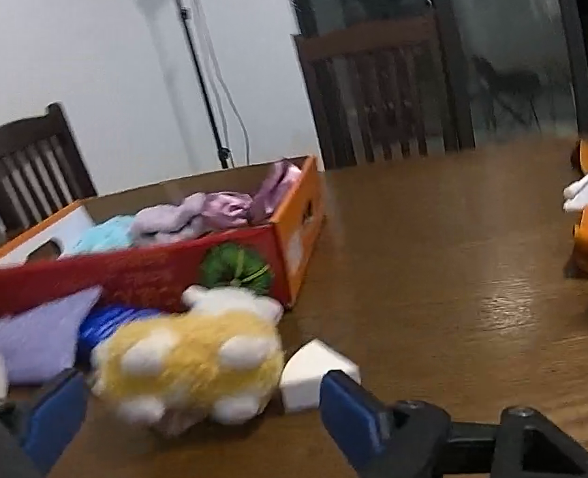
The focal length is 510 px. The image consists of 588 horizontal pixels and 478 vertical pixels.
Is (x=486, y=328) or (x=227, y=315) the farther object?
(x=486, y=328)

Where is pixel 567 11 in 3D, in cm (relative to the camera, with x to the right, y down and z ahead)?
(118.1, -93.6, 173.6)

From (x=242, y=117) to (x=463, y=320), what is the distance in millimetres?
1846

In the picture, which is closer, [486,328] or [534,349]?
[534,349]

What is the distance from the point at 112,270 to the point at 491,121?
6.754 feet

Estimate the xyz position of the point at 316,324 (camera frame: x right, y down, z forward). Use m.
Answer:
(0.017, 0.062, 0.371)

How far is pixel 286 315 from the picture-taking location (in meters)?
0.393

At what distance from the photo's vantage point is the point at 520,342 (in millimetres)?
297

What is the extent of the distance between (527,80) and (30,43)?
1912 mm

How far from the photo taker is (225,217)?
0.538m

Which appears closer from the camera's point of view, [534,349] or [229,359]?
[229,359]

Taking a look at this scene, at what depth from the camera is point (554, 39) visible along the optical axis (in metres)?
1.847

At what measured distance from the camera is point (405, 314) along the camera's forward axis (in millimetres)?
359

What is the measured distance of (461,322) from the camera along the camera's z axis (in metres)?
0.334

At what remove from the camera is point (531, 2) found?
1.807 meters

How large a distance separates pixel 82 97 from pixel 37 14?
1.018 ft

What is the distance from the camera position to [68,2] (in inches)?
55.18

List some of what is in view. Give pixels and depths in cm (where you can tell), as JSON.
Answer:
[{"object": "white wedge sponge", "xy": [316, 371]}, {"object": "red cardboard box", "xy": [135, 272], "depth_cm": 39.3}]
